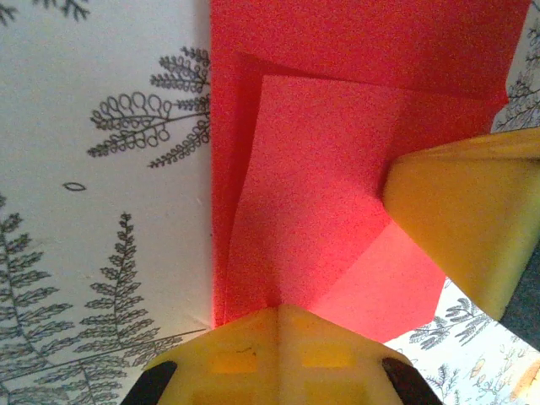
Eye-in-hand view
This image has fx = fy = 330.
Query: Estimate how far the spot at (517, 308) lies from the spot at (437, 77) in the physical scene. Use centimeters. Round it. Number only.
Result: 6
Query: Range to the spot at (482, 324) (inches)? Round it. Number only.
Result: 7
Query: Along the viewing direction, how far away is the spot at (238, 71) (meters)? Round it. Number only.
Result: 0.06
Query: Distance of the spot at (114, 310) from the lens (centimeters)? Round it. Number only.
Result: 7
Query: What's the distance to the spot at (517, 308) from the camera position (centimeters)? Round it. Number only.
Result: 7
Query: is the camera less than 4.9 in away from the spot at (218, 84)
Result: yes
